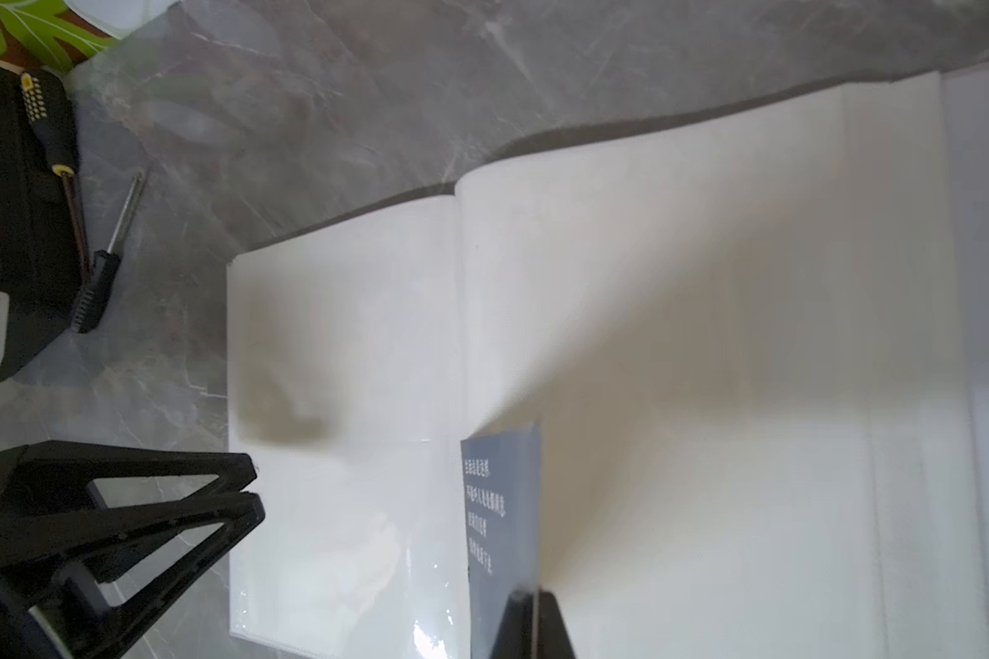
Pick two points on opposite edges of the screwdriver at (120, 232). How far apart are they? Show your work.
Real size ≈ 14.0 cm
Edge pixels: (79, 332), (143, 176)
Size in pixels = √((143 − 79)² + (332 − 176)²) = 169 px
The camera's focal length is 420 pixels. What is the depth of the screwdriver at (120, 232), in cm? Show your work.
Distance from the camera = focal length × real size ÷ size in pixels = 420 × 14.0 ÷ 169 = 34.8 cm
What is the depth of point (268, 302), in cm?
26.8
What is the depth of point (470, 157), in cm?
22.4
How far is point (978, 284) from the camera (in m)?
0.142
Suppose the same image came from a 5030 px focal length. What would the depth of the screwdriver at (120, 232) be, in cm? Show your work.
Distance from the camera = focal length × real size ÷ size in pixels = 5030 × 14.0 ÷ 169 = 416.7 cm
